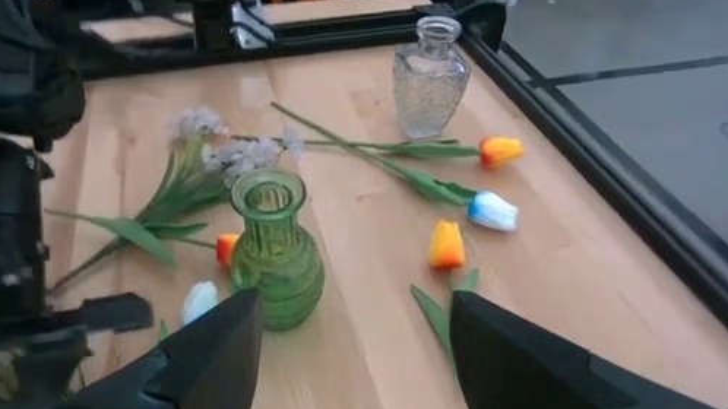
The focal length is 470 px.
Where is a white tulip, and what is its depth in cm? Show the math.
Pixel: (493, 211)
Endpoints: (468, 203), (516, 219)
Apparent size = sqrt((516 - 468)^2 + (219 - 203)^2) = 51 px
Actual size ≈ 4.7 cm
Distance = focal length * actual size / apparent size = 470 * 4.7 / 51 = 43.3 cm
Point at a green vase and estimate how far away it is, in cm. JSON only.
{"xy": [271, 251], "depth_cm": 32.6}
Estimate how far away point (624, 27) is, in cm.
262.1
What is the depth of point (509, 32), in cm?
257.7
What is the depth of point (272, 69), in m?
0.669
